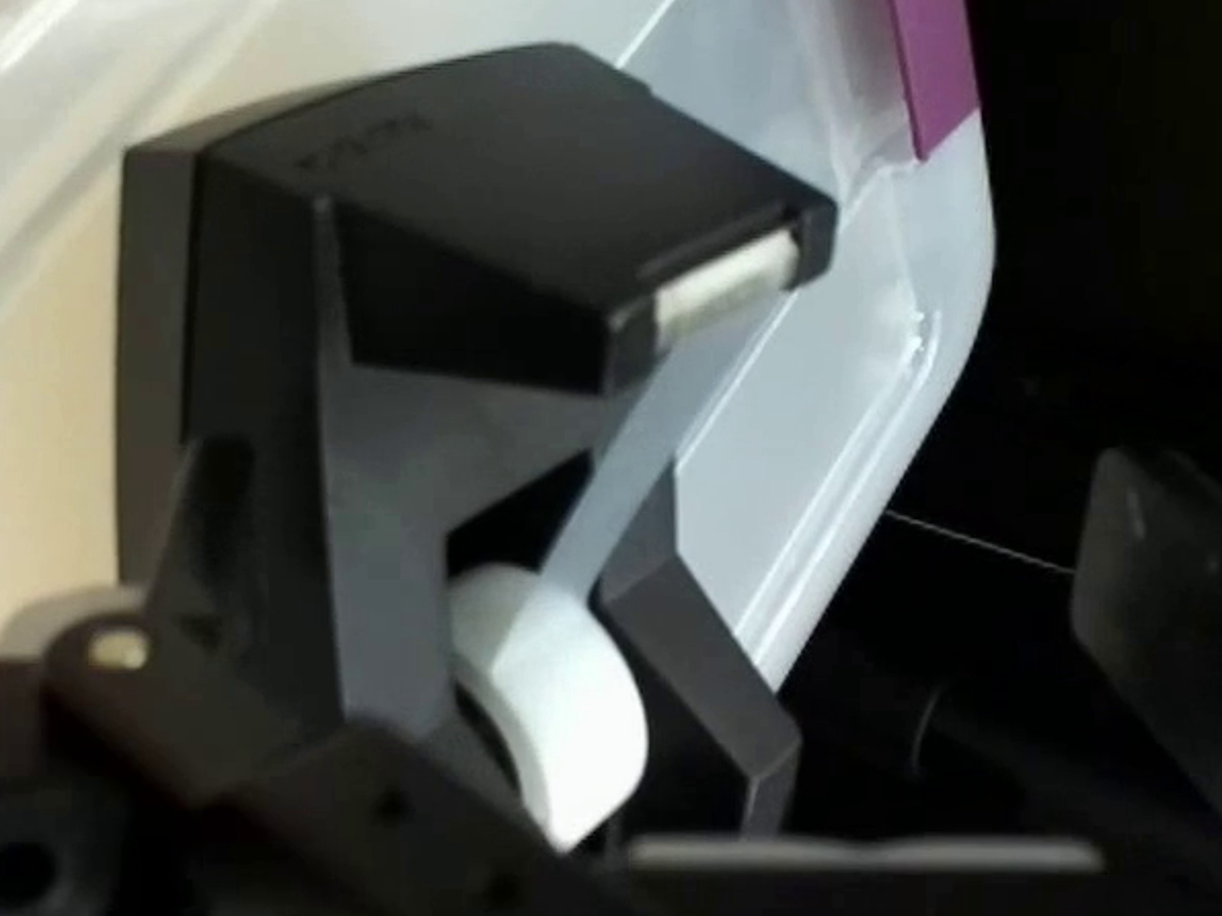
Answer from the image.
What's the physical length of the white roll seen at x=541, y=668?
The length of the white roll seen at x=541, y=668 is about 3.5 cm.
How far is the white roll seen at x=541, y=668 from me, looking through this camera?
The camera sees the white roll seen at x=541, y=668 at a depth of 18.0 cm.
